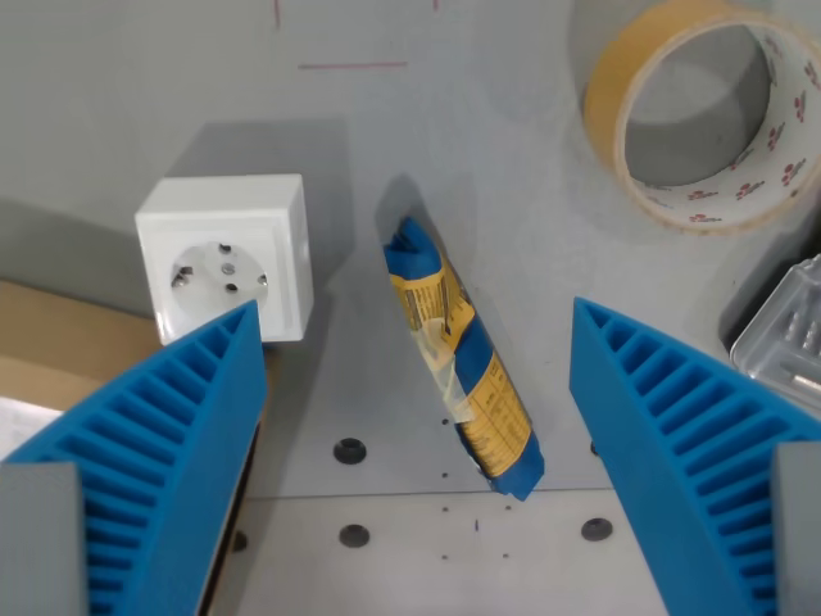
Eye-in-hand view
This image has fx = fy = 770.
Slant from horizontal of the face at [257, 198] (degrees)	88°
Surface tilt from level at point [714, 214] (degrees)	89°
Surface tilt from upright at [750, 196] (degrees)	2°
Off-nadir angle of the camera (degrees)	27°
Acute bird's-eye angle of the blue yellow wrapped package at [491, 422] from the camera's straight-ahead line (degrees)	23°
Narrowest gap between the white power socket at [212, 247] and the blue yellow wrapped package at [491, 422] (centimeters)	3.4 centimeters
